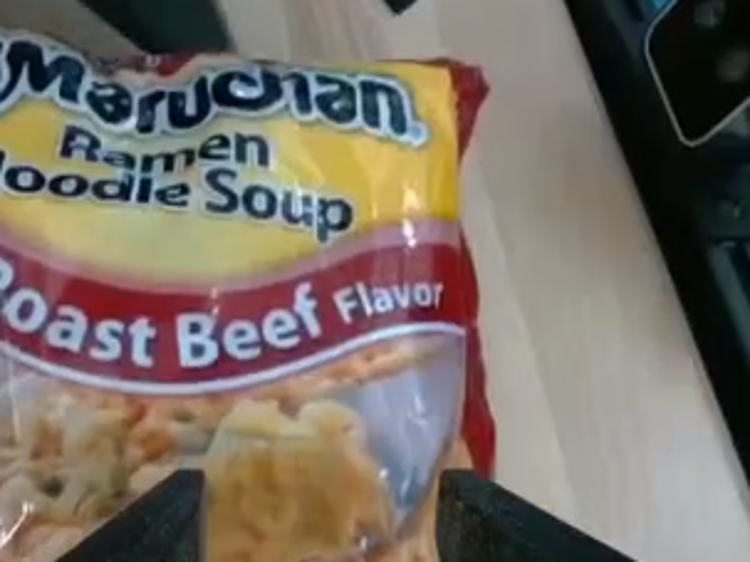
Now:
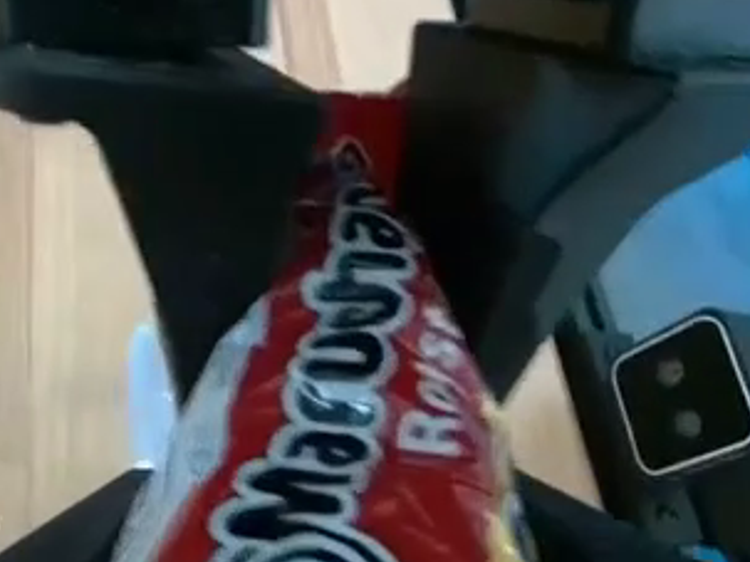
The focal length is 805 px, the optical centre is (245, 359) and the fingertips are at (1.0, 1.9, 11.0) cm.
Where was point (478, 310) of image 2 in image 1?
out of view
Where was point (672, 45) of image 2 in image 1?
out of view
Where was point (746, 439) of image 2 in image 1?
out of view
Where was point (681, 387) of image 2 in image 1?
[724, 23]
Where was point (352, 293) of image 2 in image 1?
out of view
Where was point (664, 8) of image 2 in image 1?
out of view
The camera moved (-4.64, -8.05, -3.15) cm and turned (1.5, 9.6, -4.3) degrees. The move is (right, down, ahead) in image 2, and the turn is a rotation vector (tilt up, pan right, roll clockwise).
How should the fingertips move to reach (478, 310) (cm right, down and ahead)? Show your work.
In image 1: out of view, so can't triangulate
Estimated depth ≈ 10.9 cm
Right of the camera = (x - centre x) · depth / focal length = (478 - 245) · 10.9 / 805 = 3.2 cm
Down from the camera = (y - centre y) · depth / focal length = (310 - 359) · 10.9 / 805 = -0.7 cm
Offset = (right, down, depth) - fingertips = (3.2, -0.7, 10.9) - (1.0, 1.9, 11.0) = (2.2, -2.6, -0.1) cm
Would the fingertips close on that exact spot? no
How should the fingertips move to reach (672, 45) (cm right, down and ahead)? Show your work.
In image 1: out of view, so can't triangulate
Estimated depth ≈ 9.2 cm
Right of the camera = (x - centre x) · depth / focal length = (672 - 245) · 9.2 / 805 = 4.9 cm
Down from the camera = (y - centre y) · depth / focal length = (45 - 359) · 9.2 / 805 = -3.6 cm
Offset = (right, down, depth) - fingertips = (4.9, -3.6, 9.2) - (1.0, 1.9, 11.0) = (3.9, -5.5, -1.8) cm
Would the fingertips close on that exact spot? no
